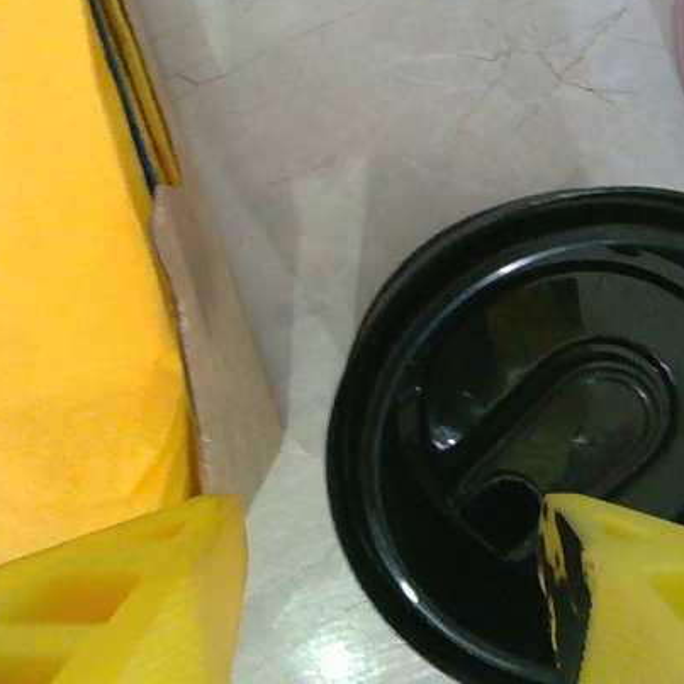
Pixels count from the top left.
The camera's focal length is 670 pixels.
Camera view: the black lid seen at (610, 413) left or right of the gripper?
right
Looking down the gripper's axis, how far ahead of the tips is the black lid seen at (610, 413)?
0.031 metres
